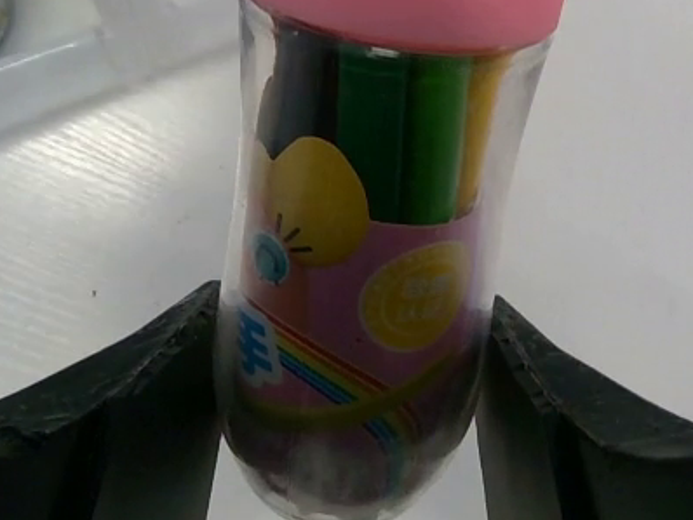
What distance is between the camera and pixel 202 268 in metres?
0.33

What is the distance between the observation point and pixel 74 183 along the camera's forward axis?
0.31 metres

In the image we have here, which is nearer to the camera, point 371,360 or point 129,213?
point 371,360

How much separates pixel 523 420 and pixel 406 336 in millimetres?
23

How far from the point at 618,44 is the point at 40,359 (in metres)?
0.33

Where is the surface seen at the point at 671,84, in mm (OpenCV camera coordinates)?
(185, -100, 374)

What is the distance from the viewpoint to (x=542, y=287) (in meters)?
0.37

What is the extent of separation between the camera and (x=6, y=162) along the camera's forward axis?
0.990 ft

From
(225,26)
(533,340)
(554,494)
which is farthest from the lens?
(225,26)

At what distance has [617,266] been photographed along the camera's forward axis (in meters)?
0.38

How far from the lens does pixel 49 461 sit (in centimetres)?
6.4

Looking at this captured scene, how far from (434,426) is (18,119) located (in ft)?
0.75

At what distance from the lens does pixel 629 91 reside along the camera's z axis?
369 millimetres

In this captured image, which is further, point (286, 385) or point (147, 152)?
point (147, 152)

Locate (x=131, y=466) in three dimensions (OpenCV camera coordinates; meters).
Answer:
(-0.026, 0.025, 0.086)

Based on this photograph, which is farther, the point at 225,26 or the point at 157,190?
the point at 157,190

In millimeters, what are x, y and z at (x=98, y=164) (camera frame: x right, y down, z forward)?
(-111, -43, 310)

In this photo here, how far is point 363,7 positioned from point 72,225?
258 mm

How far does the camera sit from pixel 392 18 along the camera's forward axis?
0.09m

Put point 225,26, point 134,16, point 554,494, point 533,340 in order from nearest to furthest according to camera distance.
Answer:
point 554,494 < point 533,340 < point 134,16 < point 225,26

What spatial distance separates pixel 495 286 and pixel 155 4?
8.40 inches

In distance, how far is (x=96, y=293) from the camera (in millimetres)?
315

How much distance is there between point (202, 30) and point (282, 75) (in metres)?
0.20
